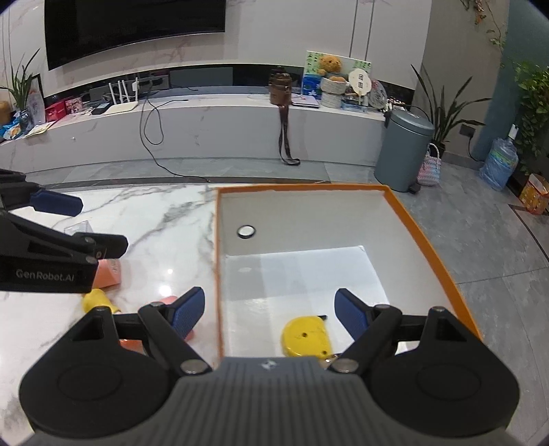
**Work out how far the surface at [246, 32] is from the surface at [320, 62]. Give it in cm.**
43.7 centimetres

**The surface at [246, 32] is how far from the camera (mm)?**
1084 millimetres

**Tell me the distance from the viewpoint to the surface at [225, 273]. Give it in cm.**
32.9 centimetres

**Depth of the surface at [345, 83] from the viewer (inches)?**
45.9 inches

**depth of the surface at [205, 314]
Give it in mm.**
285 millimetres

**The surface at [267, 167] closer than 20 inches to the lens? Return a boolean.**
false

